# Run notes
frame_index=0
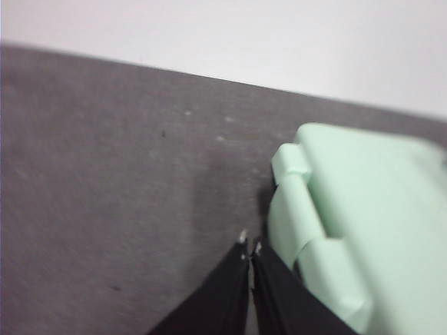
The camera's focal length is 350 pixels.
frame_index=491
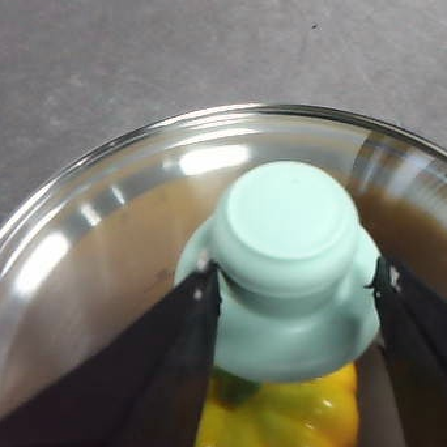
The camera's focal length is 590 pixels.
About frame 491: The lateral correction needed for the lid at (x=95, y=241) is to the left.
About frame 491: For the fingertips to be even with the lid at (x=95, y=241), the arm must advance 5 cm.
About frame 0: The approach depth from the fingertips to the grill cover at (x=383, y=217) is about 10 cm.
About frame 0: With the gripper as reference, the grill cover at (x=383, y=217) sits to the right.
